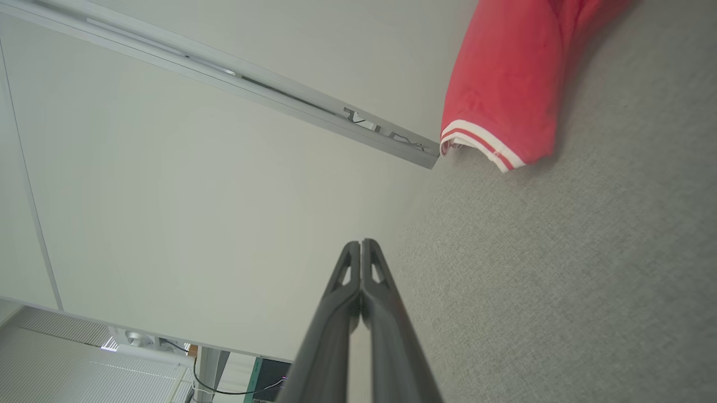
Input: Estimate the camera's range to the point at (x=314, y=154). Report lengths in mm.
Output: Its depth is about 689 mm.
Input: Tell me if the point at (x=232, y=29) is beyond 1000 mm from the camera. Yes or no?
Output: No.
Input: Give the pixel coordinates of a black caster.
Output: I can't find the black caster in this picture.
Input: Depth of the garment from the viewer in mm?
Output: Depth: 208 mm.
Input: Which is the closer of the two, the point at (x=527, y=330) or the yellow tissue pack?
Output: No yellow tissue pack in view, so I can't say.
